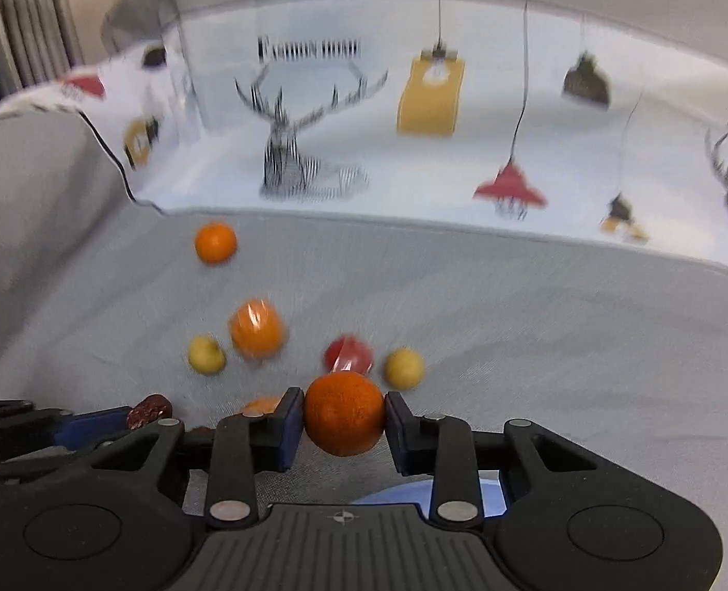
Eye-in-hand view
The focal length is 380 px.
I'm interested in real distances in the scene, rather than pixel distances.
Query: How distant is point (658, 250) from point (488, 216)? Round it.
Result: Approximately 8 inches.
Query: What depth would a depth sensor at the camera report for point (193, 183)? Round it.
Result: Approximately 17 inches.
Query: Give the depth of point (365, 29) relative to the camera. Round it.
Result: Approximately 15 inches.
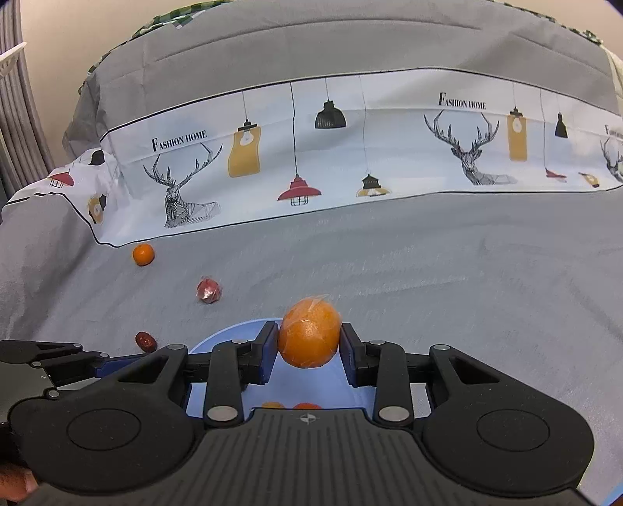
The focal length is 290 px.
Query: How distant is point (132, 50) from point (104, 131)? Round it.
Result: Approximately 8 inches.
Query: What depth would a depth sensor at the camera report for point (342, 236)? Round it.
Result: Approximately 17 inches.
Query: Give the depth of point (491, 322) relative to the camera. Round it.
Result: Approximately 11 inches.
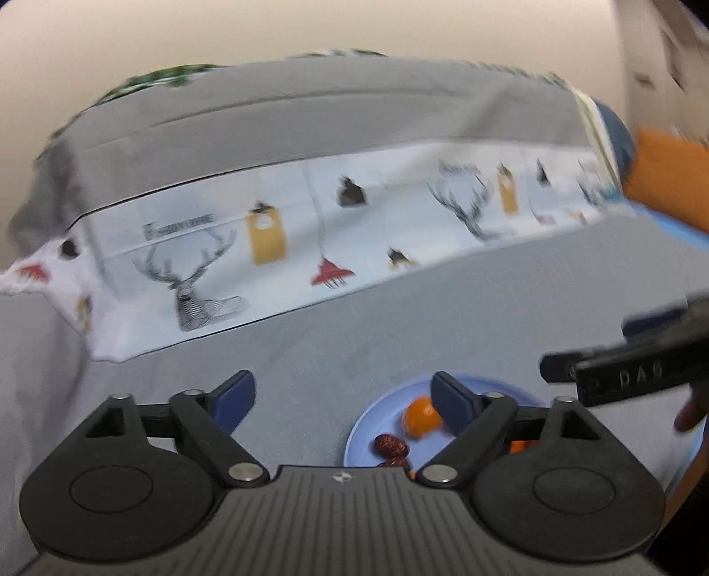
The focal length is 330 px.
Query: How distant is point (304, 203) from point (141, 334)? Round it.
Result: Approximately 14 inches.
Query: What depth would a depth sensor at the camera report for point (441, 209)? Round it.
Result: Approximately 27 inches.
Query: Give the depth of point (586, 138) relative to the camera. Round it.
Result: Approximately 33 inches.
